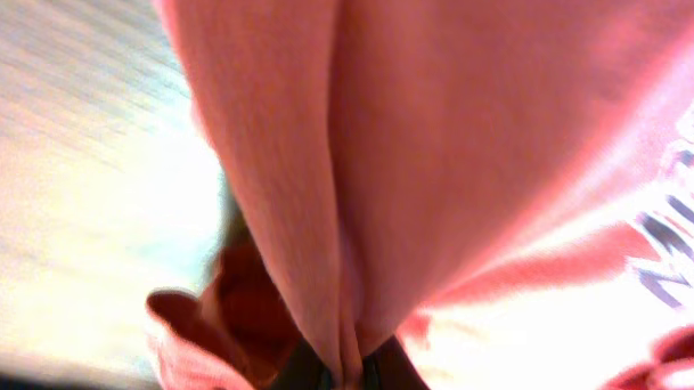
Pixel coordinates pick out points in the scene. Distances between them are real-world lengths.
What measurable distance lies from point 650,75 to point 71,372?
33.9 cm

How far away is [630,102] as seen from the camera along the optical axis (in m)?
0.124

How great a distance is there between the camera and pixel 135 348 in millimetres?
216

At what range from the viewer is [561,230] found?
15.4 centimetres

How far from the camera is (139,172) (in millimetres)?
141

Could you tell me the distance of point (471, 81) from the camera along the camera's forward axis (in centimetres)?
12.4

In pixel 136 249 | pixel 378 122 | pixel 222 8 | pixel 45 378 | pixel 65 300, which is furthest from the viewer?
pixel 45 378

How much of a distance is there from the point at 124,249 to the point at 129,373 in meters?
0.121

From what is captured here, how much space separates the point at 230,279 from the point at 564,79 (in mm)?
153

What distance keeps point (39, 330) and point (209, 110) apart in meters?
0.186

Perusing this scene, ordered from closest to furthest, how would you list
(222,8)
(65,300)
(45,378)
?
(222,8)
(65,300)
(45,378)

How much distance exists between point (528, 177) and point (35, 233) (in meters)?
0.208

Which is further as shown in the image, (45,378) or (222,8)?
(45,378)

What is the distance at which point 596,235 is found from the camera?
0.506 feet

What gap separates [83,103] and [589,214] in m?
0.193

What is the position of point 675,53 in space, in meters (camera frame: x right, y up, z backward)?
(0.103, 0.044, -0.115)

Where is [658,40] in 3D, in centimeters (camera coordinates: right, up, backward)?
(9.7, 4.8, -11.4)

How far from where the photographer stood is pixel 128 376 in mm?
239

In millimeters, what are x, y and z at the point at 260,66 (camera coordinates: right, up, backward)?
(-27, 40, -117)

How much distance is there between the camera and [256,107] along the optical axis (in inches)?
4.81

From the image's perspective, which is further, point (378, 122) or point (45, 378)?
point (45, 378)

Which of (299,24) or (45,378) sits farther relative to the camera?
(45,378)

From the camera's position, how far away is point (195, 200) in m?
0.148
